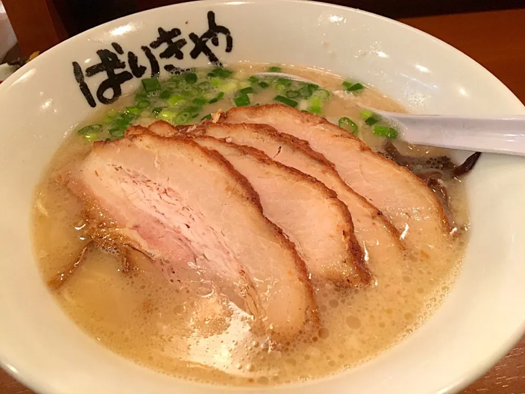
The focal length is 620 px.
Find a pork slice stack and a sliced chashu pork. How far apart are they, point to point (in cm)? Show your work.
Pork slice stack: at (260, 206), depth ≈ 22.0 cm
Sliced chashu pork: at (199, 221), depth ≈ 22.5 cm
Gap in the image plane ≈ 2.3 cm
Depth gap = 22.5 − 22.0 = 0.5 cm
Total distance = √(gap in the image plane² + depth gap²) = √(2.3² + 0.5²) = 2.4 cm
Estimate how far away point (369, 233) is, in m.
0.228
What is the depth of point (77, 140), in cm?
28.0
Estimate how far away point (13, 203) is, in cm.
24.0
